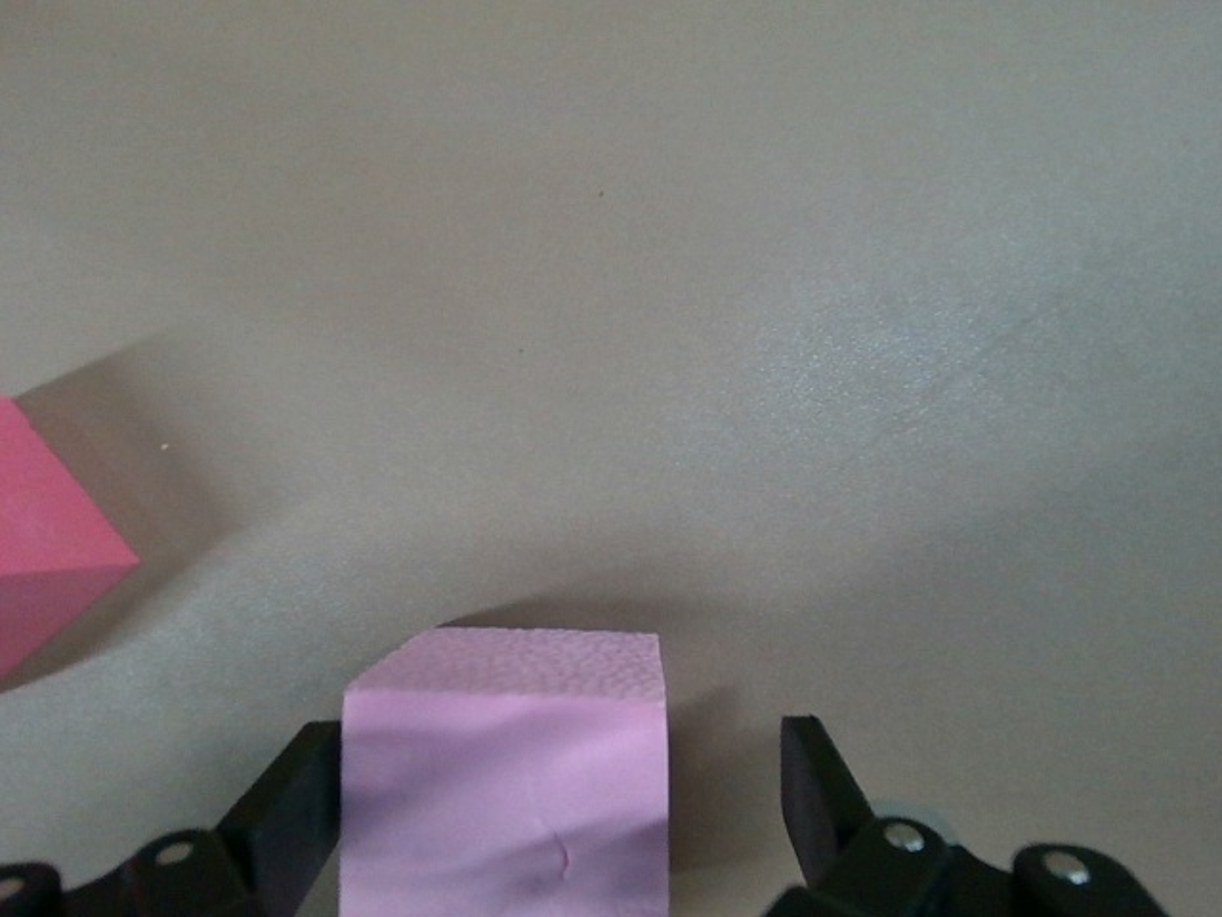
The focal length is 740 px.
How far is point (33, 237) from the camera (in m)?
0.205
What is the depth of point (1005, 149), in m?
0.198
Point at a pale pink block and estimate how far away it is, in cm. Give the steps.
Pixel: (506, 782)
Opposite edges: (342, 772), (667, 772)
Size in the image = 667 - 342 = 325 px
Real size ≈ 5.9 cm
Distance = focal length × real size / size in the image = 740 × 5.9 / 325 = 13.4 cm
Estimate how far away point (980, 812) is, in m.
0.190
